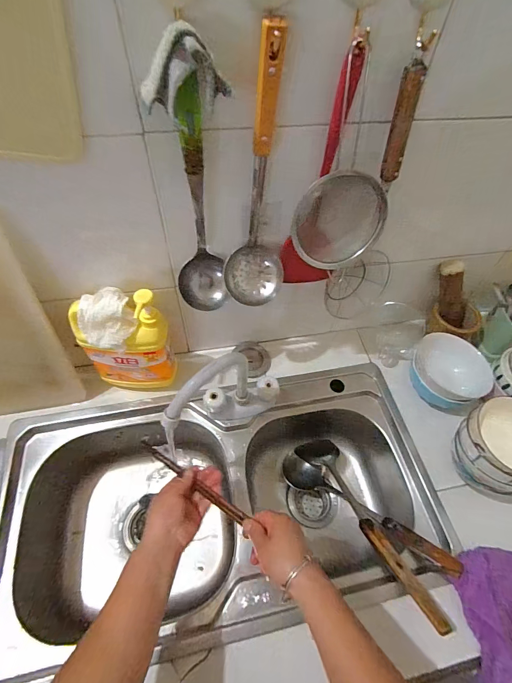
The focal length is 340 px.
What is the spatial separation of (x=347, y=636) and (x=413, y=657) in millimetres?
259

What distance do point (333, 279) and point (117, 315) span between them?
0.39 m

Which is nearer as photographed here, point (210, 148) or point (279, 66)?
point (279, 66)

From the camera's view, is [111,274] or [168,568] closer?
[168,568]

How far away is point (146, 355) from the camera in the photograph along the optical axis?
1.968 ft

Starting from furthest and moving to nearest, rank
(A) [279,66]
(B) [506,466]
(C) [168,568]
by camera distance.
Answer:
(B) [506,466] → (C) [168,568] → (A) [279,66]

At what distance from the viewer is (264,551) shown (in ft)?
1.37

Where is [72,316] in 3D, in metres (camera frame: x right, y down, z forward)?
(-0.292, -0.040, 0.544)

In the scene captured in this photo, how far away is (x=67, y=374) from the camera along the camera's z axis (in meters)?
0.65

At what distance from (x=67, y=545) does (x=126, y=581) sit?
35.4 cm

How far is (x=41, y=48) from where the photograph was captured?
32.0 centimetres

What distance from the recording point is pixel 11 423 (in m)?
0.65

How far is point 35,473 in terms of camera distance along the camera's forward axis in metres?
0.62

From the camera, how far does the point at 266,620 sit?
19.27 inches

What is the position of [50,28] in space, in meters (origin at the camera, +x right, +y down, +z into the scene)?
(-0.183, -0.279, 0.306)

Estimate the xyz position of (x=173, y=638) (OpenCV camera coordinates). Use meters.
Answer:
(-0.117, 0.423, 0.489)

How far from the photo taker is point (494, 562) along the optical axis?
1.737 feet

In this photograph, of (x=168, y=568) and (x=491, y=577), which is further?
(x=491, y=577)

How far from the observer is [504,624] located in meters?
0.49

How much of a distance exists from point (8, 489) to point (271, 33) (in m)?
0.75

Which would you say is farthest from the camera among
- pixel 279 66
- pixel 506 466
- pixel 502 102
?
pixel 502 102

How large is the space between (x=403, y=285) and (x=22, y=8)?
0.74 m

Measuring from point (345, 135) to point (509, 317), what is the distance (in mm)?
554
